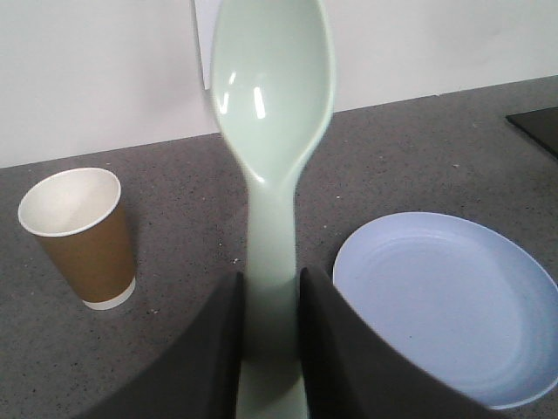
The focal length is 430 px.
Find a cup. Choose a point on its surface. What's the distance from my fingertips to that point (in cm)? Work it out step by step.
Where the fingertips would meet: pixel (271, 298), depth ≈ 12.0 cm
Cup: pixel (72, 211), depth ≈ 44.0 cm
Ahead = object depth − fingertip depth = 44.0 − 12.0 = 32.0 cm
Right of the fingertips ≈ -20.2 cm
Down from the fingertips ≈ -0.9 cm
Straight-line distance = √(ahead² + right² + down²) = √(32.0² + (-20.2)² + (-0.9)²) = 37.9 cm
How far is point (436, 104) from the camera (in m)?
0.75
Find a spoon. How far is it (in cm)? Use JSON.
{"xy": [272, 67], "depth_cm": 13.2}
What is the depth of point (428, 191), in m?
0.58
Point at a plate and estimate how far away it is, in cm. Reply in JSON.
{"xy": [448, 291], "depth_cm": 44.6}
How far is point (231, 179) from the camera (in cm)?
61.2
